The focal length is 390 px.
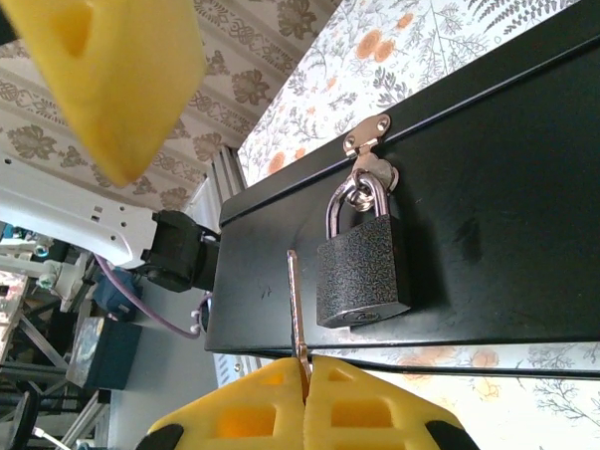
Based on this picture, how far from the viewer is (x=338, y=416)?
7.0cm

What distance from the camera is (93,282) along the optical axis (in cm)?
127.3

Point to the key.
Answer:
[295, 301]

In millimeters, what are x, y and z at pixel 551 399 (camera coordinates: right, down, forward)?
(147, 102, 224)

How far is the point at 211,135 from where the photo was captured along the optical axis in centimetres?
75.3

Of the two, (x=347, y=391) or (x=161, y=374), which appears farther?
(x=161, y=374)

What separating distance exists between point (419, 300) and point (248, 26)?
2.151ft

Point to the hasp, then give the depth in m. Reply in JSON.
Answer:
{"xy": [367, 136], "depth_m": 0.145}

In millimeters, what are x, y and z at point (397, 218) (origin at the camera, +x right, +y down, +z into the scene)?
(32, -2, 127)

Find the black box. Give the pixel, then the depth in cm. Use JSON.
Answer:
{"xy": [514, 190], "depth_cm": 10.0}

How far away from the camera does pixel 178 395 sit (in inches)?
22.55

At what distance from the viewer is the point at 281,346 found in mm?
152

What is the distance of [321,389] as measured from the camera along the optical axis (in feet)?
0.24

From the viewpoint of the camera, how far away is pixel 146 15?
0.168 feet

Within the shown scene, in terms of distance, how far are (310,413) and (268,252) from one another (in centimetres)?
11.8

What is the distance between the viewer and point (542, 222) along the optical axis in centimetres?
9.3

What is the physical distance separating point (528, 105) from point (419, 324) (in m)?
0.07

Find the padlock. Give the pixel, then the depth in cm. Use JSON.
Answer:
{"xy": [366, 265], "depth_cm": 11.4}

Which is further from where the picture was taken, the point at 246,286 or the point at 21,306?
the point at 21,306

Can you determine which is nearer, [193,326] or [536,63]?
[536,63]

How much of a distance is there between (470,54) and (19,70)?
0.62 m
